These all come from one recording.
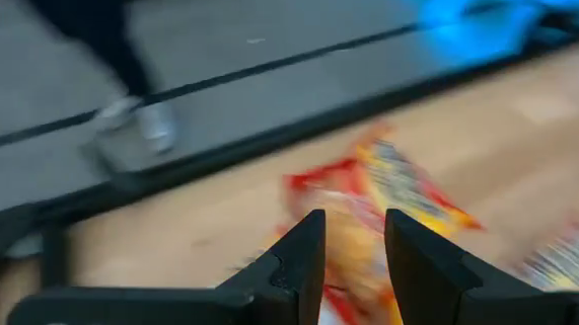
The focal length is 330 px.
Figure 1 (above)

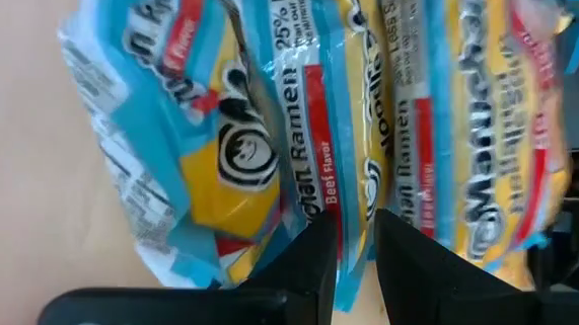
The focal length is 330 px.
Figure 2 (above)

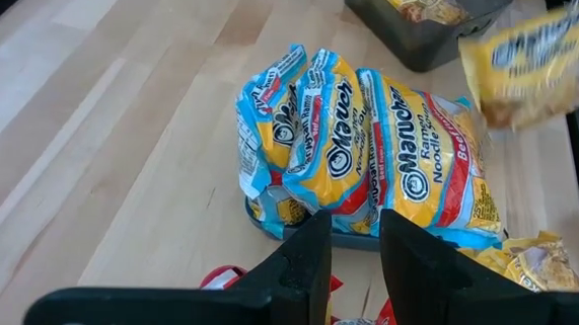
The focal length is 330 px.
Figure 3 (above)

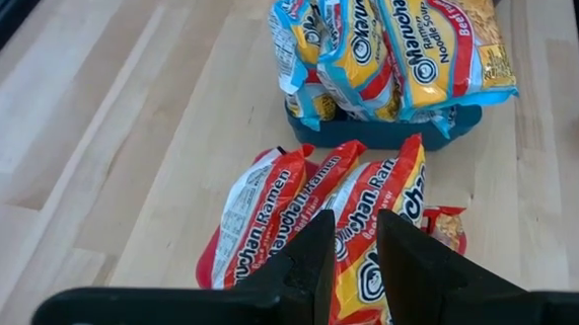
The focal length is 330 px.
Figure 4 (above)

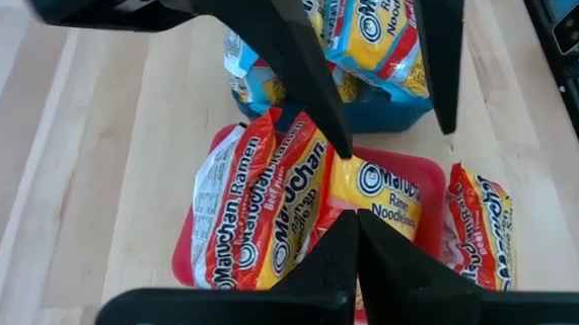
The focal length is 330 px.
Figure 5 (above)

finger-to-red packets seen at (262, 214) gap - 3.9 inches
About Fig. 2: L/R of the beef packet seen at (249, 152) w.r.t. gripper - left
